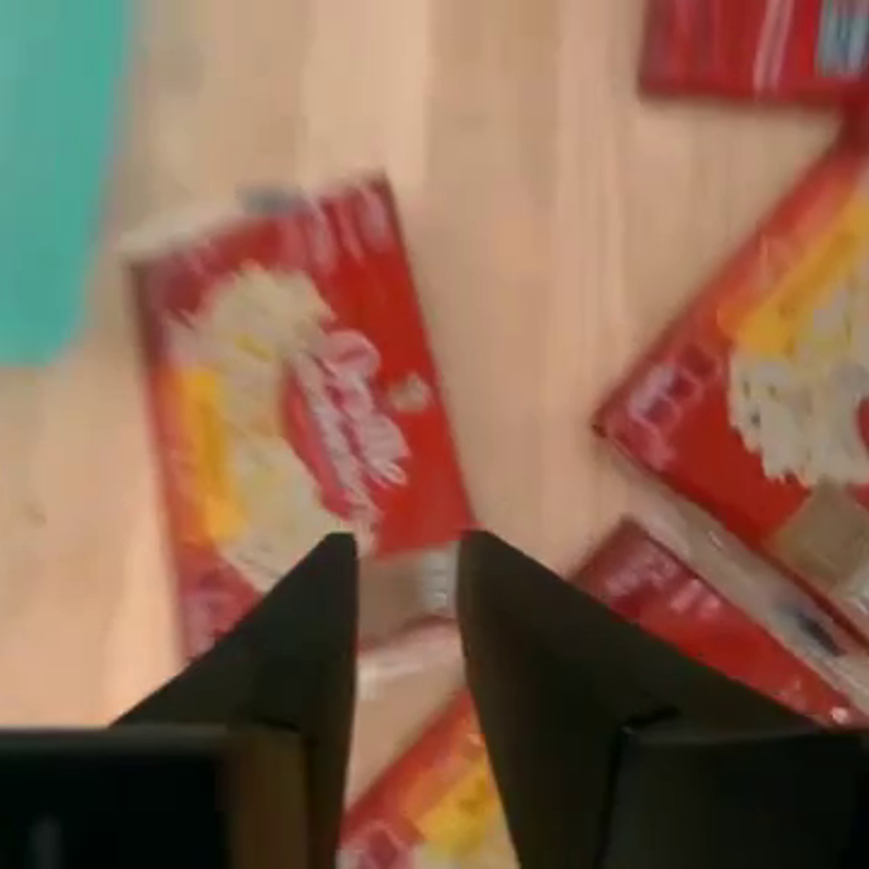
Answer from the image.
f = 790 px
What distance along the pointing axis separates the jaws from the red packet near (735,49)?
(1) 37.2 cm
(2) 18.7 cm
(2) 18.7 cm
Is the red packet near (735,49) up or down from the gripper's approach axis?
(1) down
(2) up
(2) up
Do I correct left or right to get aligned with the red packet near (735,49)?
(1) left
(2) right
(2) right
